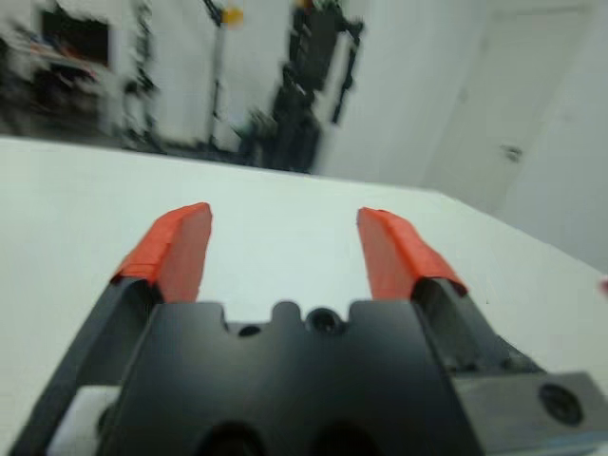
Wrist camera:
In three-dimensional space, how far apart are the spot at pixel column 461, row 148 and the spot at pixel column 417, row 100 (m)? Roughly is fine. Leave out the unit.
0.6
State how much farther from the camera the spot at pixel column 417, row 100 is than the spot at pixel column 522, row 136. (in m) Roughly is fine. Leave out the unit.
0.5
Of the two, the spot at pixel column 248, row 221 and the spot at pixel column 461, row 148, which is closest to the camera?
spot at pixel column 248, row 221
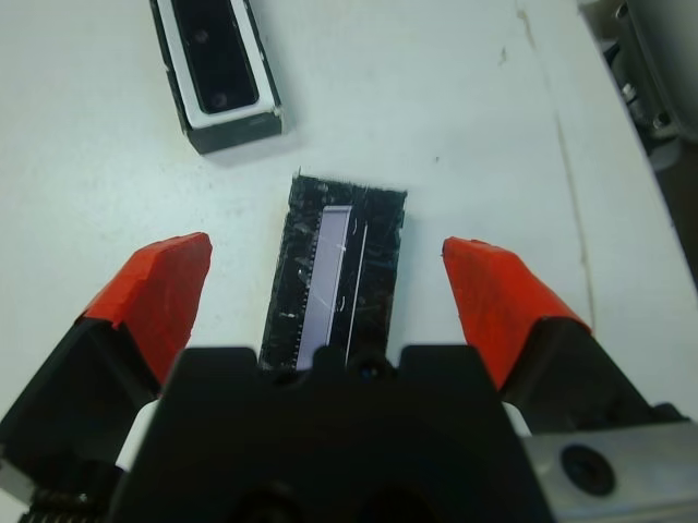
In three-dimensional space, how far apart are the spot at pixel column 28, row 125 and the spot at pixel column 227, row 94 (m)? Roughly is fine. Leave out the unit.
0.1
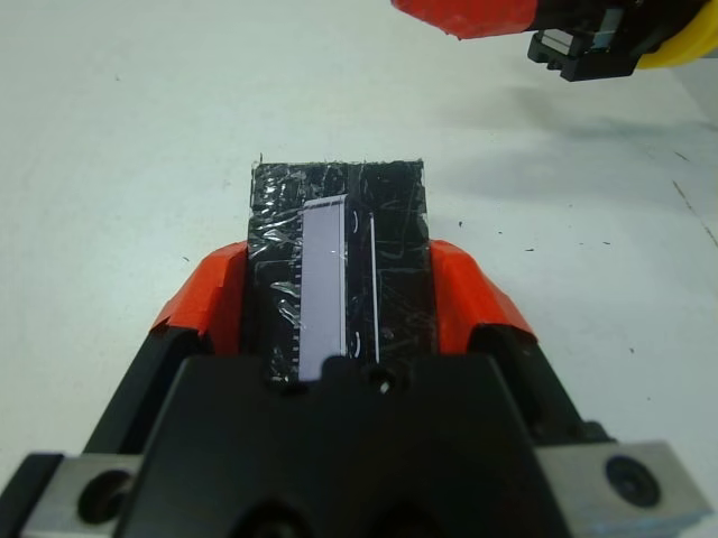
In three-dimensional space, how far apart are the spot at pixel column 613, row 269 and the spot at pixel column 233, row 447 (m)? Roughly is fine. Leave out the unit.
0.2
